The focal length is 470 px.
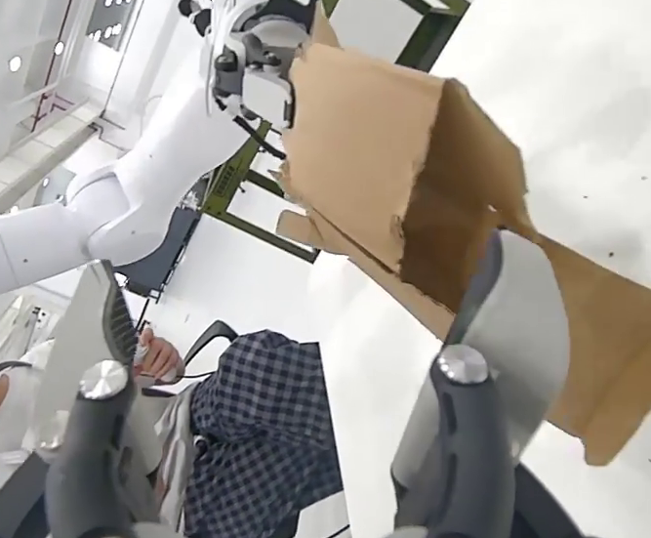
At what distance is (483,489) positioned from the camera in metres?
0.071

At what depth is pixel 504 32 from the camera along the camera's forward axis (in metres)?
0.509

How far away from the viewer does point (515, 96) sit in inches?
17.71

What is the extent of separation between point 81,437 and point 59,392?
17mm

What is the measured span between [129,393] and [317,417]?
2.322 ft

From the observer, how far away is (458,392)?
8.1 cm

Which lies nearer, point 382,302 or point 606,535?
point 606,535

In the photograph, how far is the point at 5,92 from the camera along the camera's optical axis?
17.223ft

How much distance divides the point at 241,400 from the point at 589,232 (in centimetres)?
59.1

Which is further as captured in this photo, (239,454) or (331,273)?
(239,454)

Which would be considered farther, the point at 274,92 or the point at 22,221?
the point at 22,221

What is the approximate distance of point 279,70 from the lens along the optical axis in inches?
11.27

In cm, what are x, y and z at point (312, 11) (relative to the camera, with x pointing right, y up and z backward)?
(-1.1, 19.3, -33.6)

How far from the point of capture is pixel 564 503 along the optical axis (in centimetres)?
27.3

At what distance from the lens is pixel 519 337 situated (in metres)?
0.089

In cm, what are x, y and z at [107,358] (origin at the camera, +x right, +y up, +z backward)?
(-4.3, -1.7, -8.8)

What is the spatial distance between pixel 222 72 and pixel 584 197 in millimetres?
266

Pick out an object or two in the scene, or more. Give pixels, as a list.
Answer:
- carton [374, 149]
